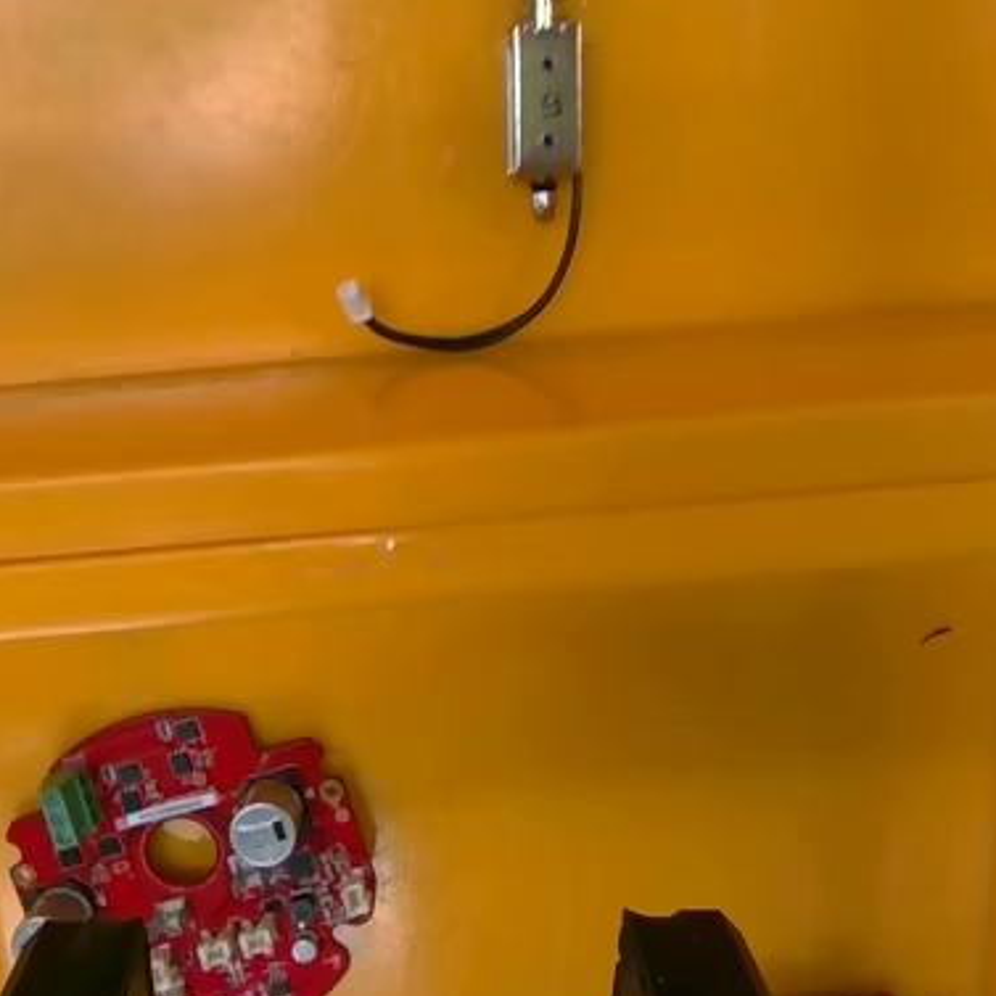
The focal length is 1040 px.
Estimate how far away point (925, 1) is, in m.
0.220
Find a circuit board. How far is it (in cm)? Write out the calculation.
Position in the image: (286, 857)
Edges: (80, 745), (343, 979)
Span in the image = sqrt((343 - 80)^2 + (979 - 745)^2) = 352 px
Actual span ≈ 9.1 cm
Depth = focal length * actual span / span in the image = 1040 * 9.1 / 352 = 26.9 cm
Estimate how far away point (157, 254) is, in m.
0.233
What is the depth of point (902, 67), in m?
0.223
